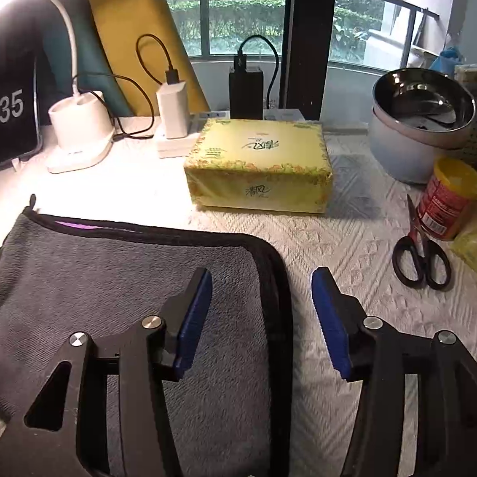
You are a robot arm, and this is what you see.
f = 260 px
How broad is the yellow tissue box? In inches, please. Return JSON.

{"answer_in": 4.7}

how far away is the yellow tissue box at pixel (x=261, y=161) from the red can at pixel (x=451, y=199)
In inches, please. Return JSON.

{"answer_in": 6.7}

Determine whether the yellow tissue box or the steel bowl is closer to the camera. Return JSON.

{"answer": "yellow tissue box"}

